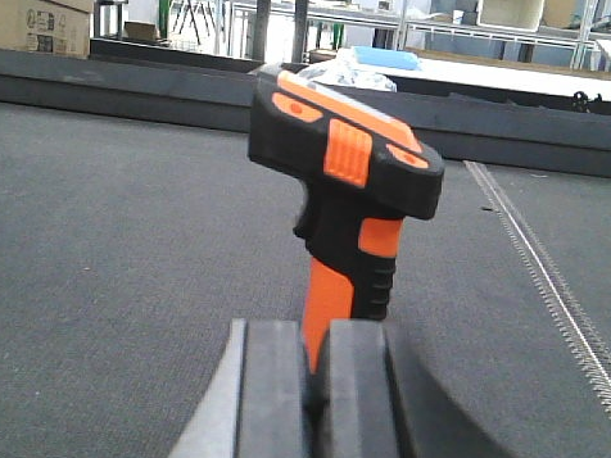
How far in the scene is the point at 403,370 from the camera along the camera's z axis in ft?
0.321

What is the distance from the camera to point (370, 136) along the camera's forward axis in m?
0.290

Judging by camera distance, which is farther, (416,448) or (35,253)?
(35,253)

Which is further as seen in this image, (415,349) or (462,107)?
(462,107)

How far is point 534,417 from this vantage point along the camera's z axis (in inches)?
15.07

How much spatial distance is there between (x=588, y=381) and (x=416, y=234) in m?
0.238

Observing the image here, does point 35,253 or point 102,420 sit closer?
point 102,420

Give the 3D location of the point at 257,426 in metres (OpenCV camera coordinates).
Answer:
(-0.007, 0.027, 0.089)

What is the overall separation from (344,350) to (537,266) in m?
0.527

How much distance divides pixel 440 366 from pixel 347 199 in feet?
0.566

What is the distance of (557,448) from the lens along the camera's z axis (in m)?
0.360

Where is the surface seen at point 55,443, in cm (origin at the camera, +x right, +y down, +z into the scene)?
(-12.4, 10.6, 32.4)

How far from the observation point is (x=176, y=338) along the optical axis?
42.0cm

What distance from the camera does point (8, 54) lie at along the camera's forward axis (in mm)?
909

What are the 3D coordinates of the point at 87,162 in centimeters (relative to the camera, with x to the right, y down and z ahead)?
(-25.1, -7.7, 73.2)

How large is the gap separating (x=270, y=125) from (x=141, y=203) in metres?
0.386

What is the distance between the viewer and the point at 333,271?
323mm

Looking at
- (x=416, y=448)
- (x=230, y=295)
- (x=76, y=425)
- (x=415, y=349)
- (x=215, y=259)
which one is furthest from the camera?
(x=215, y=259)

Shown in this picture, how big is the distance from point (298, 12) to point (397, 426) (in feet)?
6.398

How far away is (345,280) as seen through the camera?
0.322 m

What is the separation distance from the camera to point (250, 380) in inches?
3.81

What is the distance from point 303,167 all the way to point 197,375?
0.165 meters

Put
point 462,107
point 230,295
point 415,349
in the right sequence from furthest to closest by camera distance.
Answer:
point 462,107, point 230,295, point 415,349
